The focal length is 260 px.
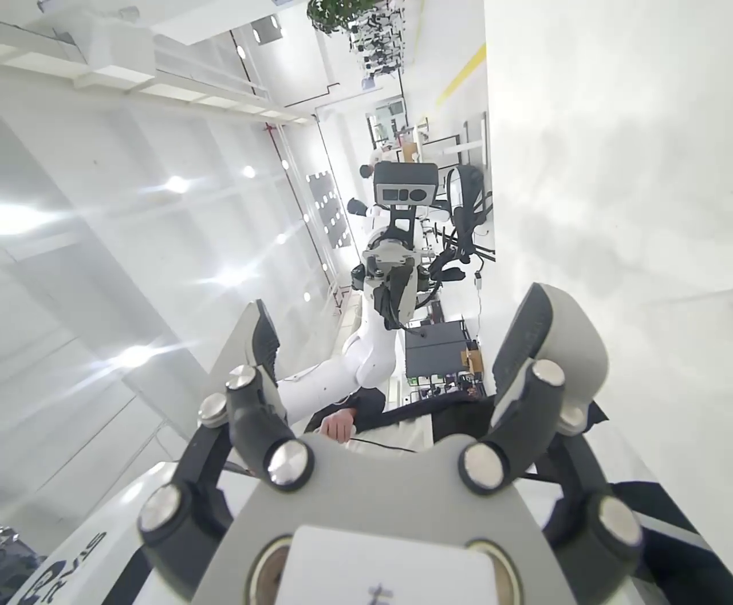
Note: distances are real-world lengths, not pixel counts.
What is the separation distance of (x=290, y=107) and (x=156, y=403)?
21.549ft

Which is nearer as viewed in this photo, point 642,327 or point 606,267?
point 642,327

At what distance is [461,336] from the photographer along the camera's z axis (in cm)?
467.3

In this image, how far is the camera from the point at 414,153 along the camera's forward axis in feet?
9.20

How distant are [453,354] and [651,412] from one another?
4.65 metres

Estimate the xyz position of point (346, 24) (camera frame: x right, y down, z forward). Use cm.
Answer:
(-72.4, -448.3, 442.4)

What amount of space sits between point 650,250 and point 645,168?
0.05 metres

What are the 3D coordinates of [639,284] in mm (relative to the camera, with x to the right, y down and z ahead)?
(178, 1, 181)

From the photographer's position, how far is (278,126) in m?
6.41

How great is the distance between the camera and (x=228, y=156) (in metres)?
5.06

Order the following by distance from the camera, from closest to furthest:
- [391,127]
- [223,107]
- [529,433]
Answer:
[529,433] < [223,107] < [391,127]

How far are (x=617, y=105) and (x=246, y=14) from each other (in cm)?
595.3

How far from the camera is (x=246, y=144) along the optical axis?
5513 mm

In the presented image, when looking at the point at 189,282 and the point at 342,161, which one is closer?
the point at 189,282

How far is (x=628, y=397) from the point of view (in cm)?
21.1

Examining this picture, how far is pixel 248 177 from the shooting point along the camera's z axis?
543.7 cm

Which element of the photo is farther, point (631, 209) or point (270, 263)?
point (270, 263)

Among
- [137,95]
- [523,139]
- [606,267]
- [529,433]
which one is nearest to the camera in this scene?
[529,433]

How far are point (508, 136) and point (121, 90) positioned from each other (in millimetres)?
5780

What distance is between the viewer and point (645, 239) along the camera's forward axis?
17.0 centimetres

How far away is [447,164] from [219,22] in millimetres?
4230

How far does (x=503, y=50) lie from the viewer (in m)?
0.33

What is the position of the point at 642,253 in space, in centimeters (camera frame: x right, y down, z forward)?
(17.4, -2.0, 17.5)
